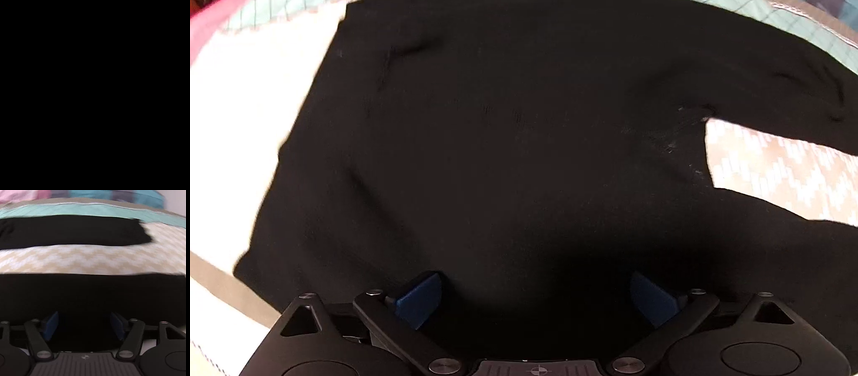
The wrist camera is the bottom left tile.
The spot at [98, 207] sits 13.1 inches from the camera.
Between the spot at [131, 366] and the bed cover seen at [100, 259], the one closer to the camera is the spot at [131, 366].
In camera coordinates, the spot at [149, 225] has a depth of 12.0 inches.
